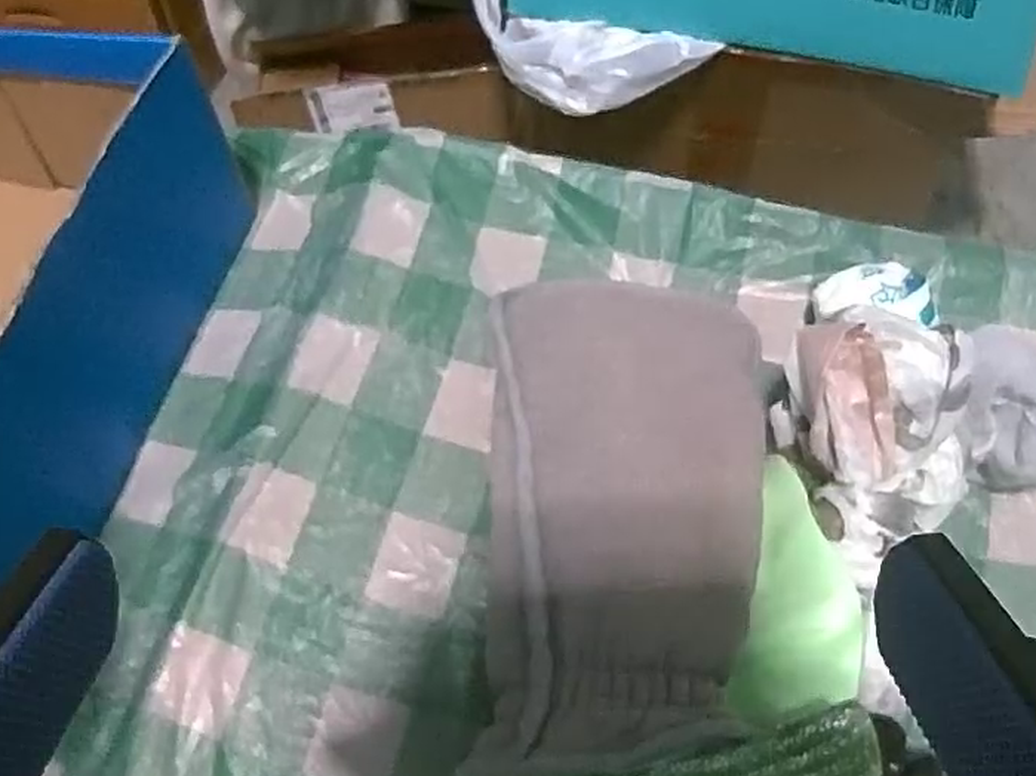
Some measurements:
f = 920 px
Q1. Do you know how wide the grey cloth seen at (630,427) is in m? A rough figure will do. Digits only.
A1. 0.09

Q2. Let me know the depth of the grey cloth seen at (630,427). Answer in m. A rough figure will do. Digits only.
A2. 0.32

